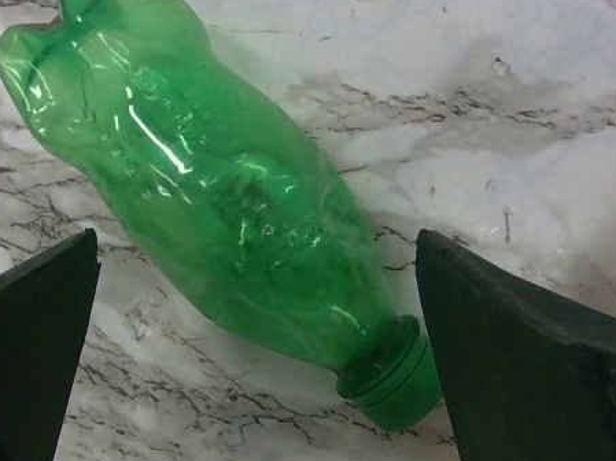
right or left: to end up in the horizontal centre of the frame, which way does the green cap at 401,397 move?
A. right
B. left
B
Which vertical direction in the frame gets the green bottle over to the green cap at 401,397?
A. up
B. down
B
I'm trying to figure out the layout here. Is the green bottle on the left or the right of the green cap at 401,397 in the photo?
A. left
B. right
A
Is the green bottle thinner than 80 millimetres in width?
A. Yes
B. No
A
